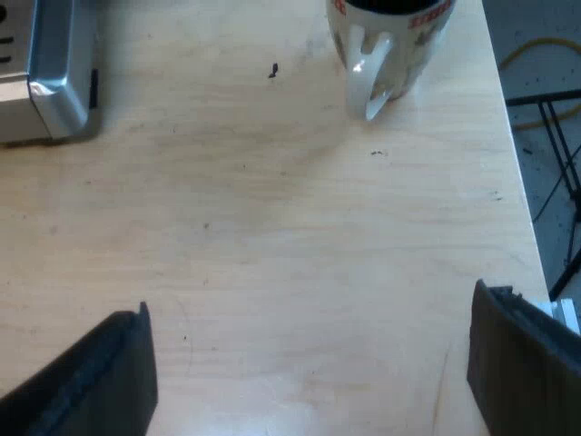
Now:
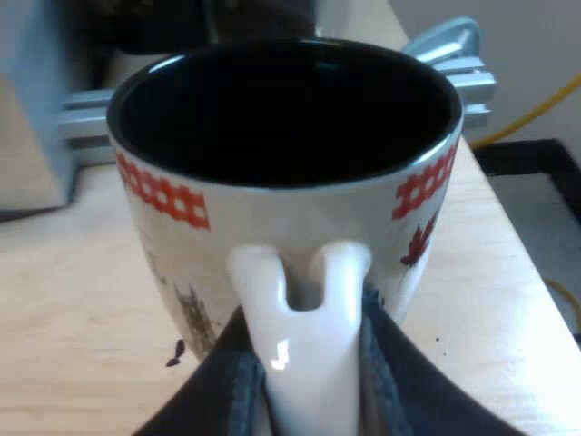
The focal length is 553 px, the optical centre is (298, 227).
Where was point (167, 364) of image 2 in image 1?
[269, 77]
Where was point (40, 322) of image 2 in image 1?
[194, 51]
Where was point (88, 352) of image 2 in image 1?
[224, 69]
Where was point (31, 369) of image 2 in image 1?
[196, 77]
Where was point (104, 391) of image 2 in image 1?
[237, 90]
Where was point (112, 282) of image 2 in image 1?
[230, 29]
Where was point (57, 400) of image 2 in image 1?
[213, 93]
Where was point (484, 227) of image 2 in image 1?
out of view
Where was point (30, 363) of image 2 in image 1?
[194, 74]
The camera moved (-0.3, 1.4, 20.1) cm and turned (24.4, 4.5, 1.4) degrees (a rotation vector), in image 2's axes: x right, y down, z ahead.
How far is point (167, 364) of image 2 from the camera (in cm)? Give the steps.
Same point in image 1: (269, 77)
Lens distortion: small
Corrected for the turn = (269, 77) rotated by (-24.4, -4.5, -1.4) degrees = (225, 318)
Disparity in x = 225 - 167 = 58 px
Pixels from centre = 225 - 298 = -73 px
Depth = (focal length · move right - pixels from centre · move ahead) / disparity = (553 · (-0.3) - (-73) · 20.1) / 58 = (-165.9 - (-1467.3)) / 58 = 1301.4 / 58 = 22.4 cm
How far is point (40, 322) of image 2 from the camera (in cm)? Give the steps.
Same point in image 1: (194, 51)
Lens distortion: small
Corrected for the turn = (194, 51) rotated by (-24.4, -4.5, -1.4) degrees = (151, 295)
Disparity in x = 151 - 40 = 111 px
Pixels from centre = 151 - 298 = -147 px
Depth = (focal length · move right - pixels from centre · move ahead) / disparity = (553 · (-0.3) - (-147) · 20.1) / 111 = (-165.9 - (-2954.7)) / 111 = 2788.8 / 111 = 25.1 cm
